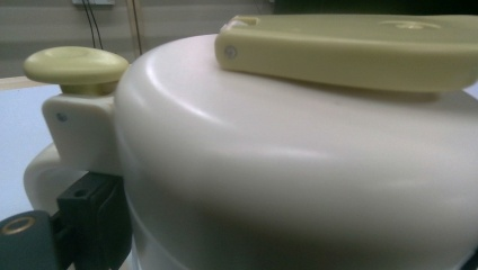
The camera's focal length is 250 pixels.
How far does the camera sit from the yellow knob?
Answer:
It's roughly 5.4 cm from the lens.
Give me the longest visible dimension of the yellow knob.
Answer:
Somewhere around 2.0 cm.
